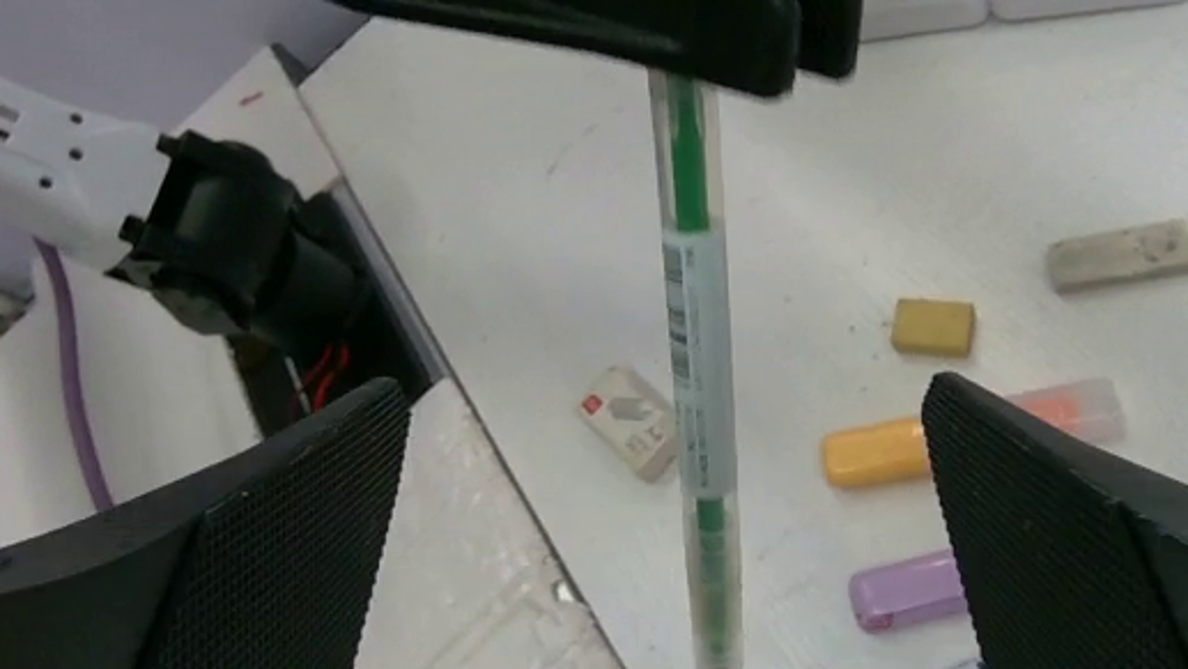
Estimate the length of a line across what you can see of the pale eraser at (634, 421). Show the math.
Actual span ~ 3.2 cm
Edges: (611, 445), (660, 396)
Span in pixels = sqrt((660 - 611)**2 + (445 - 396)**2) = 69 px
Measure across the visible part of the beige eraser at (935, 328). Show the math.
Actual span ~ 3.3 cm
Edges: (895, 325), (973, 331)
Span in pixels = sqrt((973 - 895)**2 + (331 - 325)**2) = 78 px
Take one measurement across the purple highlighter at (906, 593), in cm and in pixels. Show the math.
Actual span ~ 2.2 cm
Edges: (899, 564), (914, 624)
Span in pixels = sqrt((914 - 899)**2 + (624 - 564)**2) = 62 px
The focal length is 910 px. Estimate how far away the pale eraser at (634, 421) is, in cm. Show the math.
Depth = focal length * actual span / span in pixels = 910 * 3.2 / 69 = 42.2 cm
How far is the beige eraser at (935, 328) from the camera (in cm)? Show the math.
Depth = focal length * actual span / span in pixels = 910 * 3.3 / 78 = 38.5 cm
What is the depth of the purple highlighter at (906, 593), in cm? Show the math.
Depth = focal length * actual span / span in pixels = 910 * 2.2 / 62 = 32.3 cm
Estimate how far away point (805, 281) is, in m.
0.438
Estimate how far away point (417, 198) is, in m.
0.586
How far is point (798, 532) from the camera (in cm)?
38.5
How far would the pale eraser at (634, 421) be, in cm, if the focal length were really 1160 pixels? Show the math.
Depth = focal length * actual span / span in pixels = 1160 * 3.2 / 69 = 53.8 cm
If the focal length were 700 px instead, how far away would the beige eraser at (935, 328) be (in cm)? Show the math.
Depth = focal length * actual span / span in pixels = 700 * 3.3 / 78 = 29.6 cm
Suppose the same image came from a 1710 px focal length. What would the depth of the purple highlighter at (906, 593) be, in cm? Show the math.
Depth = focal length * actual span / span in pixels = 1710 * 2.2 / 62 = 60.7 cm
